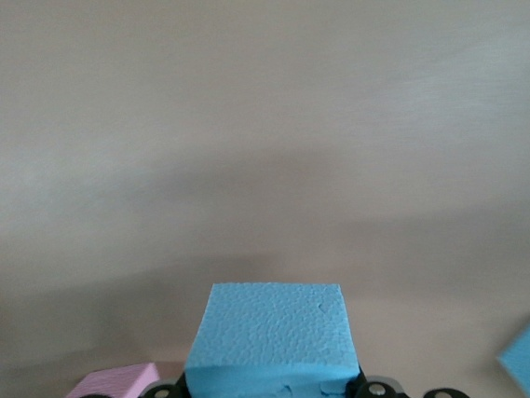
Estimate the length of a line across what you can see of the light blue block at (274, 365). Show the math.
Real size ≈ 5.9 cm
Edge pixels: (186, 365), (358, 365)
Apparent size = 358 - 186 = 172 px
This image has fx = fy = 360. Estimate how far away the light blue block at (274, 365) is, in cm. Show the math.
Distance from the camera = focal length × real size / apparent size = 360 × 5.9 / 172 = 12.3 cm
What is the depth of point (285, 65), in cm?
24.9
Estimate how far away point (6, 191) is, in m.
0.282
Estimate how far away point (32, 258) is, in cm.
29.4
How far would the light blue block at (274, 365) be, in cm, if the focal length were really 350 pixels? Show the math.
Distance from the camera = focal length × real size / apparent size = 350 × 5.9 / 172 = 12.0 cm
